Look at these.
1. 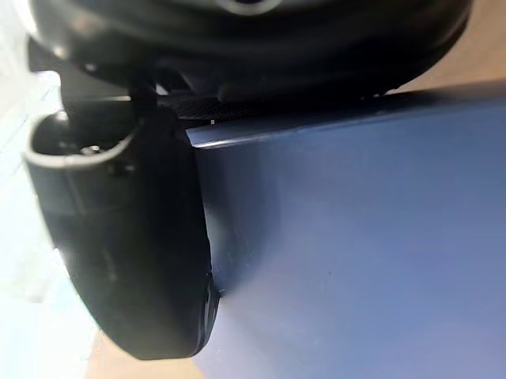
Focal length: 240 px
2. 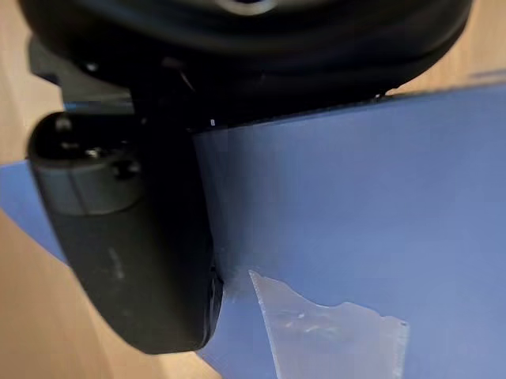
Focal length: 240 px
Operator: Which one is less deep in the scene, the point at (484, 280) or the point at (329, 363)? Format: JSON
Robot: {"answer": "point at (484, 280)"}
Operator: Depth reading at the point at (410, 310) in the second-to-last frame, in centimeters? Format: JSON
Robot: {"answer_cm": 7.1}
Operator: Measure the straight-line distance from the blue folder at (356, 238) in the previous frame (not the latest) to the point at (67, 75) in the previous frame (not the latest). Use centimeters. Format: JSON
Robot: {"answer_cm": 7.6}
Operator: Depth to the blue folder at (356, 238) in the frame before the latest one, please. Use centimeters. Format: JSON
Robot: {"answer_cm": 6.4}
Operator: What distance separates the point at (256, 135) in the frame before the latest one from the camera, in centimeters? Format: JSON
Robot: {"answer_cm": 6.2}
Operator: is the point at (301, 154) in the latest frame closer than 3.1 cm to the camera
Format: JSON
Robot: {"answer": false}
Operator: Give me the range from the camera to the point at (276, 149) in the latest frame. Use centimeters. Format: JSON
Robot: {"answer_cm": 6.3}
